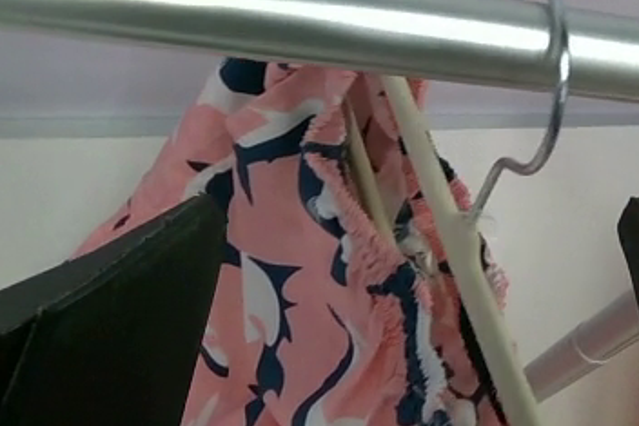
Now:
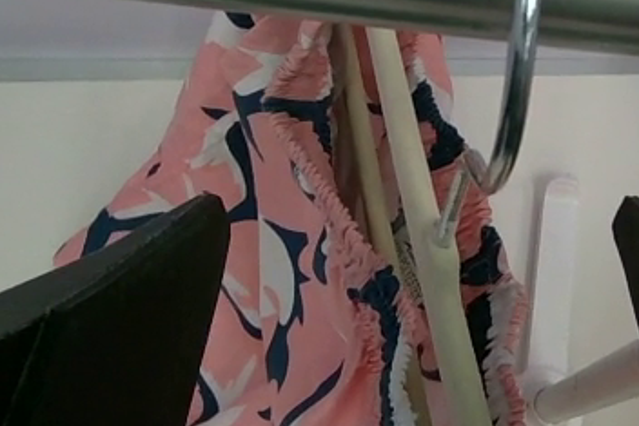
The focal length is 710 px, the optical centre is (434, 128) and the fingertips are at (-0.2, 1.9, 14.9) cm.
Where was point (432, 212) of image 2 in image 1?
[454, 211]
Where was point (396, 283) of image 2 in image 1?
[413, 274]
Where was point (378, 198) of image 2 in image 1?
[383, 218]
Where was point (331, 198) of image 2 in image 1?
[360, 214]
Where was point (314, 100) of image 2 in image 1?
[335, 145]
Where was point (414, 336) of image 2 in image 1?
[433, 309]
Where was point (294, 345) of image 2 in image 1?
[286, 358]
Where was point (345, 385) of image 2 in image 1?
[368, 361]
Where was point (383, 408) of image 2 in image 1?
[410, 365]
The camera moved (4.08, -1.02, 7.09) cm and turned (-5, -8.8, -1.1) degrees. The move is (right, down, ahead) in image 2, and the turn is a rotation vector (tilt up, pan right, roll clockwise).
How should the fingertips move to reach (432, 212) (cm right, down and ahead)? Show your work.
Match in image 1: (454, 211)
Lens distortion: small
With the camera's turn undone = (454, 211) rotated by (5, 8.8, 1.1) degrees = (563, 151)
Shift in x = 563 − 432 = 131 px
Pixels from centre = 563 − 434 = 129 px
Depth = (focal length × move right − pixels from centre × move ahead) / shift = (710 × 4.08 − 129 × 7.09) / 131 = (2896.8 − 914.61) / 131 = 1982.19 / 131 = 15.1 cm
Right of the camera = (x − centre x) × depth / focal length = (432 − 434) × 15.1 / 710 = 0.0 cm
Down from the camera = (y − centre y) × depth / focal length = (212 − 128) × 15.1 / 710 = 1.8 cm
From the fingertips = (right, down, depth) − fingertips = (0.0, 1.8, 15.1) − (-0.2, 1.9, 14.9) = (0.2, -0.1, 0.2) cm
If I closed now, would that point be between the fingertips? yes
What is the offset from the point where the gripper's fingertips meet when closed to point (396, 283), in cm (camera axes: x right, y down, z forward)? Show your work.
Match in image 1: (413, 274)
Lens distortion: small
With the camera's turn undone = (413, 274) rotated by (5, 8.8, 1.1) degrees = (520, 212)
Shift in x = 520 − 396 = 124 px
Pixels from centre = 520 − 434 = 86 px
Depth = (focal length × move right − pixels from centre × move ahead) / shift = (710 × 4.08 − 86 × 7.09) / 124 = (2896.8 − 609.74) / 124 = 2287.06 / 124 = 18.4 cm
Right of the camera = (x − centre x) × depth / focal length = (396 − 434) × 18.4 / 710 = -1.0 cm
Down from the camera = (y − centre y) × depth / focal length = (283 − 128) × 18.4 / 710 = 4.0 cm
From the fingertips = (right, down, depth) − fingertips = (-1.0, 4.0, 18.4) − (-0.2, 1.9, 14.9) = (-0.8, 2.1, 3.5) cm
If I closed now, would that point be between the fingertips? no
